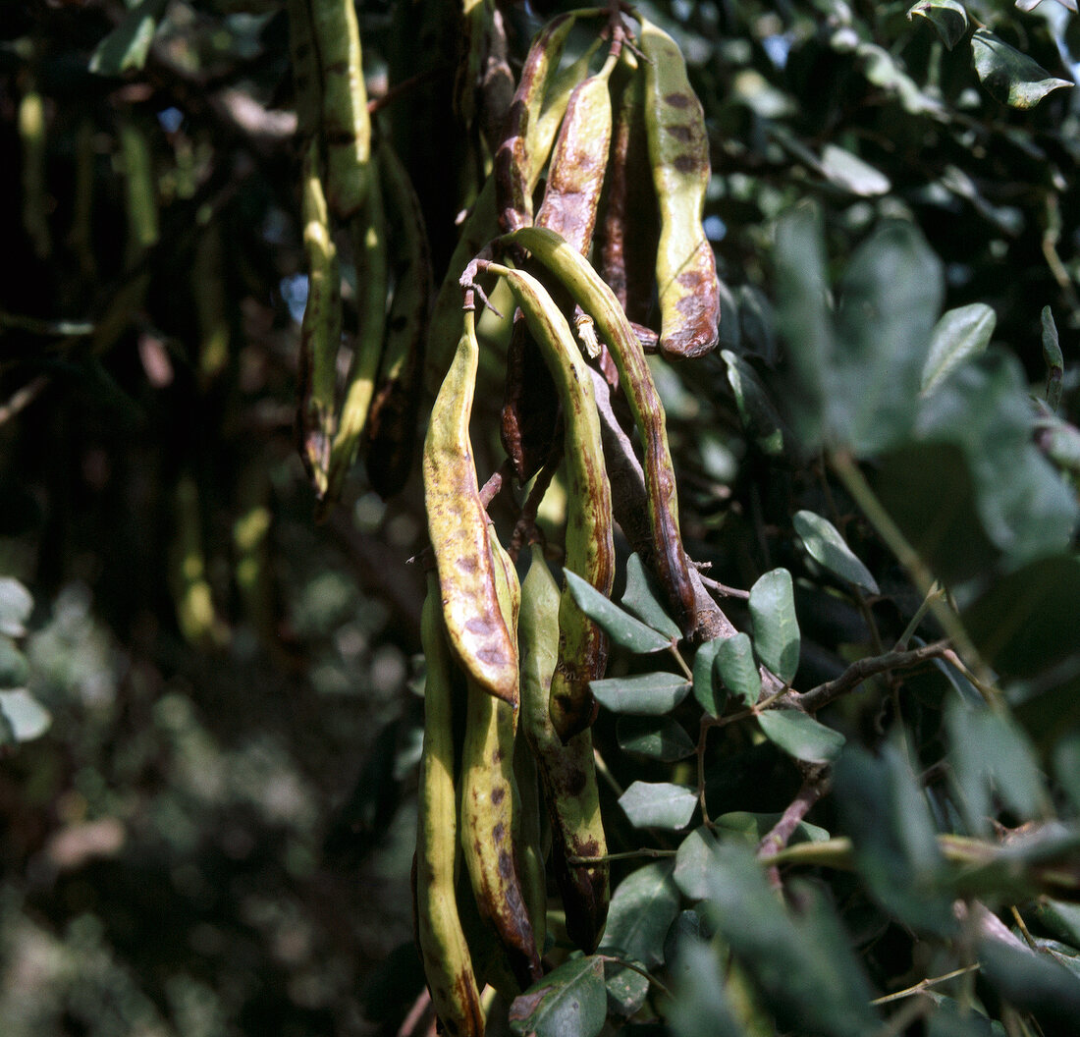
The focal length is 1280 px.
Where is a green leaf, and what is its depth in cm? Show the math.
Position in the image: (893, 838)
Endpoints: (852, 746), (939, 935)
Span in pixels = sqrt((939 - 852)^2 + (935 - 746)^2) = 208 px
True span ≈ 4.9 cm
Distance = focal length * true span / span in pixels = 1280 * 4.9 / 208 = 30.2 cm
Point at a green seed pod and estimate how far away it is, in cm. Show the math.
Position in the image: (678, 200)
Endpoints: (659, 28), (694, 355)
Span in pixels = sqrt((694 - 659)^2 + (355 - 28)^2) = 329 px
True span ≈ 13.1 cm
Distance = focal length * true span / span in pixels = 1280 * 13.1 / 329 = 51.0 cm
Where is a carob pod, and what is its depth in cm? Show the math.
Position in the image: (578, 507)
Endpoints: (532, 277), (591, 721)
Span in pixels = sqrt((591 - 532)^2 + (721 - 277)^2) = 448 px
True span ≈ 15.2 cm
Distance = focal length * true span / span in pixels = 1280 * 15.2 / 448 = 43.4 cm
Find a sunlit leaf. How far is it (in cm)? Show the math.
Position in the image: (776, 623)
Endpoints: (770, 572), (782, 680)
Span in pixels = sqrt((782 - 770)^2 + (680 - 572)^2) = 109 px
True span ≈ 3.7 cm
Distance = focal length * true span / span in pixels = 1280 * 3.7 / 109 = 43.4 cm
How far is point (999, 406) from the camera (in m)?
0.305
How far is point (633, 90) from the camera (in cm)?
53.3
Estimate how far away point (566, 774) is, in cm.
44.5
